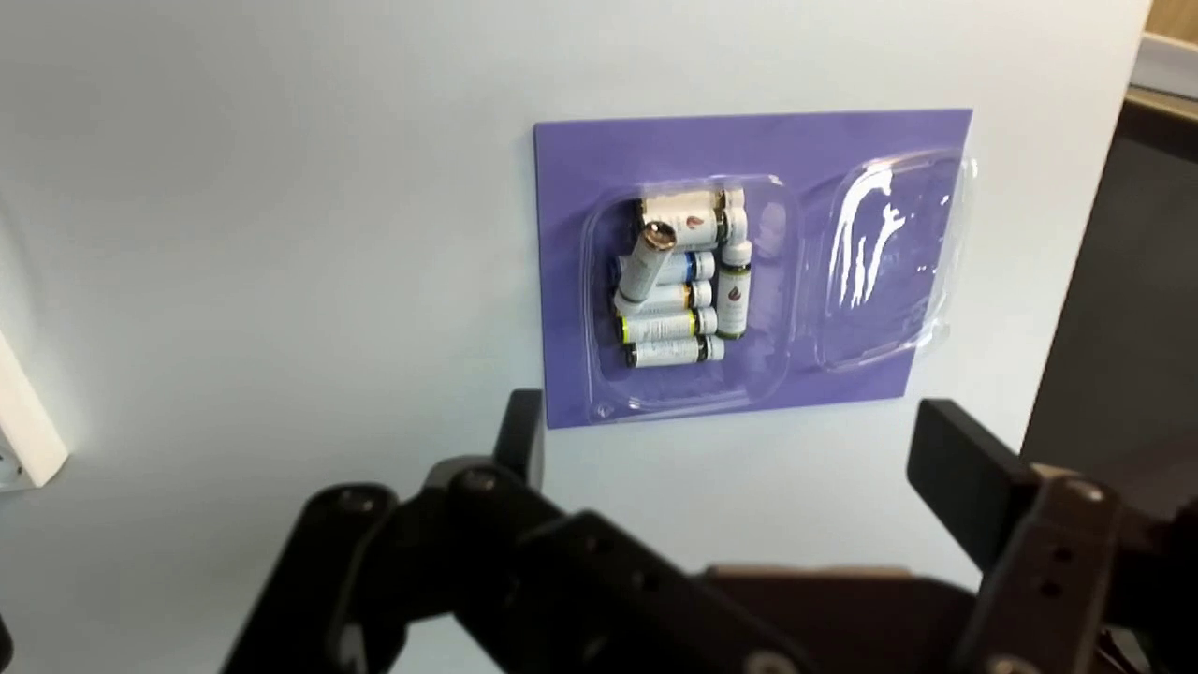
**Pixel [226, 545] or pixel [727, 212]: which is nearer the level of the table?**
pixel [226, 545]

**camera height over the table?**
48.2 cm

